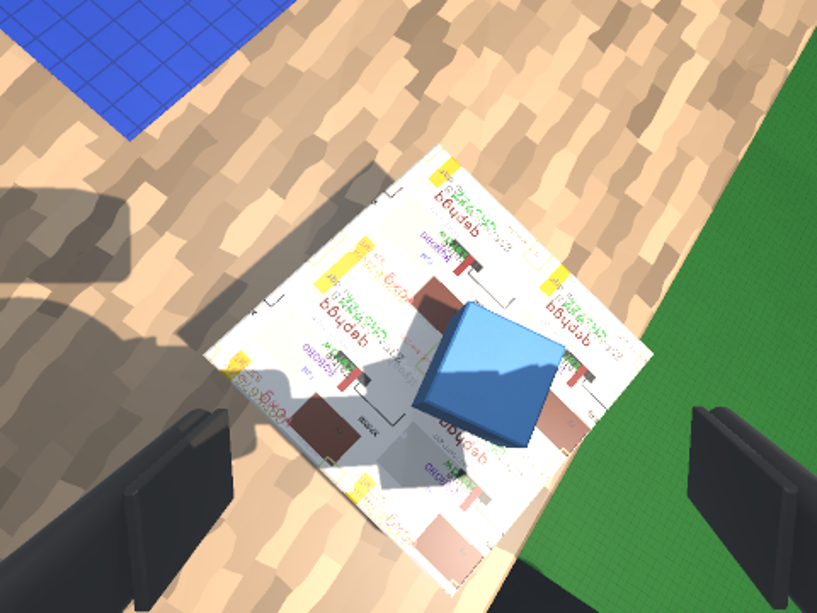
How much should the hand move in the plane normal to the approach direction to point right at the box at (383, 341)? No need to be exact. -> left: 24 mm / up: 4 mm
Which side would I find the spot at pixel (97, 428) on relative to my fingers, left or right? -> left
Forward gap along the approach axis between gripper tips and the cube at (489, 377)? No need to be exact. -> 49 mm
